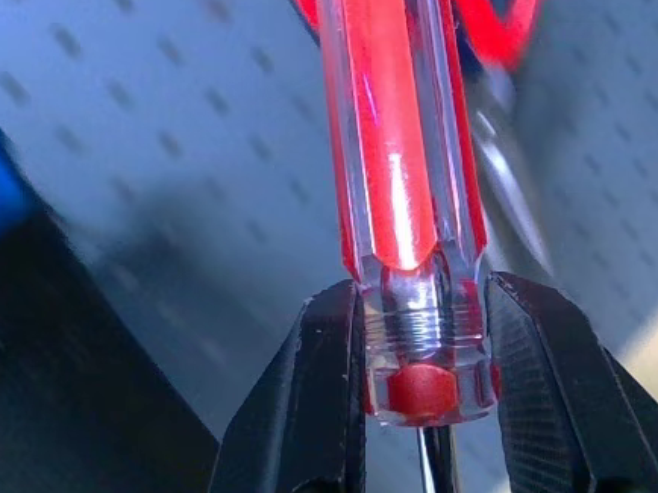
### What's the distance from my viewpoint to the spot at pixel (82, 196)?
The camera is 21.6 centimetres from the spot at pixel (82, 196).

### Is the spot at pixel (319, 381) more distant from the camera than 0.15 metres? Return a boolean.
false

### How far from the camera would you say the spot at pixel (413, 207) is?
Maybe 10.1 centimetres.

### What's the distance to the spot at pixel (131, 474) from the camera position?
The camera is 15.1 centimetres from the spot at pixel (131, 474).

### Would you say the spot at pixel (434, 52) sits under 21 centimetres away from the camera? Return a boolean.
true

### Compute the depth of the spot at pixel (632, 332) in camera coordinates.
Its depth is about 32.6 centimetres.

